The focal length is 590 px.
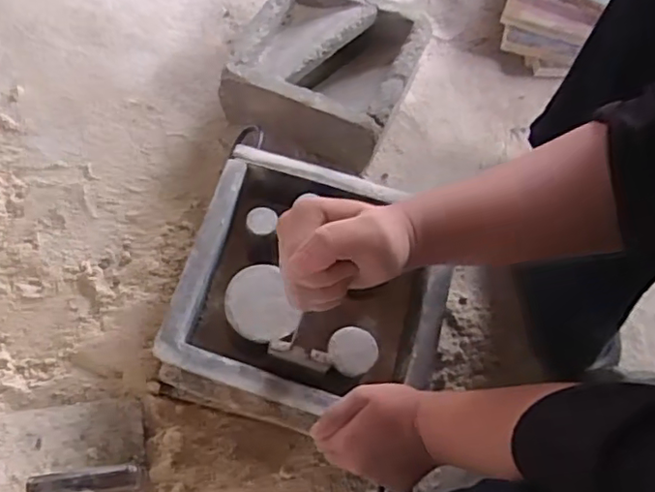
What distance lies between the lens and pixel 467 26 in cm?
89.5

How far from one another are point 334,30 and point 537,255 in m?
0.448

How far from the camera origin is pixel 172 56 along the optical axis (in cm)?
79.9

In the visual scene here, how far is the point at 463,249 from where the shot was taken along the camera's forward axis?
0.405m

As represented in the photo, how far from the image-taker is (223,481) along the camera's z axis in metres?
0.569

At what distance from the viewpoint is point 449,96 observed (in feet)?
2.751

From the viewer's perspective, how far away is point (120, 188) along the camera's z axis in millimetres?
707

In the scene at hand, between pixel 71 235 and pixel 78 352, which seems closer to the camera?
pixel 78 352

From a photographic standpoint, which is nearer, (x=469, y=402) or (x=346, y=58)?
(x=469, y=402)

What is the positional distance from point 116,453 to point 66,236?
0.876ft

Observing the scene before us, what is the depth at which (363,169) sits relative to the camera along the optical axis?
0.756 meters

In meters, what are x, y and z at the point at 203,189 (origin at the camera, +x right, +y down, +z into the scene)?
(-0.156, -0.071, 0.726)

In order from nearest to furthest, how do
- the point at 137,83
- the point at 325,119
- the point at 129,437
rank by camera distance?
1. the point at 129,437
2. the point at 325,119
3. the point at 137,83

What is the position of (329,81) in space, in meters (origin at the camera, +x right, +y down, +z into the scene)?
(-0.001, -0.214, 0.787)

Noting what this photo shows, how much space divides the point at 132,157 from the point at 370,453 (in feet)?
1.507

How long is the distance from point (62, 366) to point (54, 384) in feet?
0.064

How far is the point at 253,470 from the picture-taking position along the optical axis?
585 mm

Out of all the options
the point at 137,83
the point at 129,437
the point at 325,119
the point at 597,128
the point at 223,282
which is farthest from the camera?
the point at 137,83

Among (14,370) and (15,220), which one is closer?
(14,370)

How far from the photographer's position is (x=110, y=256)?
2.195 feet

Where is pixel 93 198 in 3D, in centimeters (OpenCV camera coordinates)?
(-29.0, -5.9, 69.8)

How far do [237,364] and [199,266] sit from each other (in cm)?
10.0

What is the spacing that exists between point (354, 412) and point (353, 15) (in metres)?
0.493
